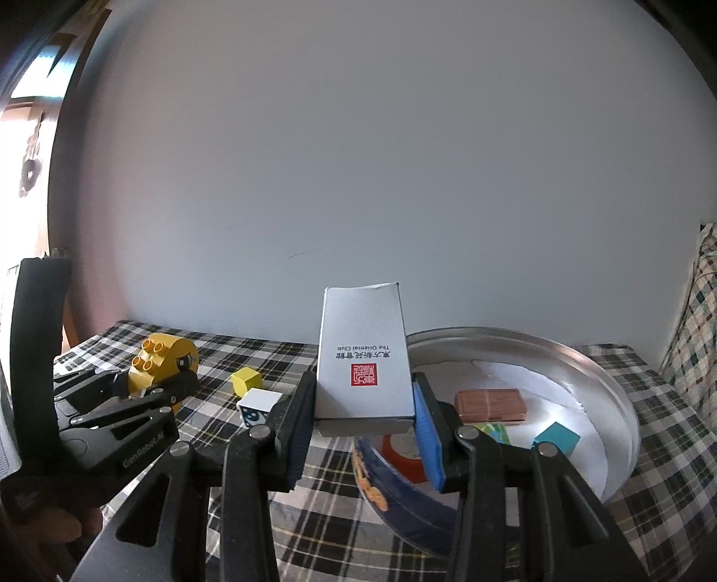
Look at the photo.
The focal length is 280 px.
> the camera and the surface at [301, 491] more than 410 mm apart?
No
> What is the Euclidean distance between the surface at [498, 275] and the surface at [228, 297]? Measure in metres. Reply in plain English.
The distance from the surface at [498, 275] to the surface at [228, 297] is 0.432 m.
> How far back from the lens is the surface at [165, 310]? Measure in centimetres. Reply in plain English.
From the viewpoint of this photo, the surface at [165, 310] is 47.6 cm away.
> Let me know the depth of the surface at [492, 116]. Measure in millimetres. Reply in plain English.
The range from the camera to the surface at [492, 116] is 278 mm.
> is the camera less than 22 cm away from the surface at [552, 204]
No
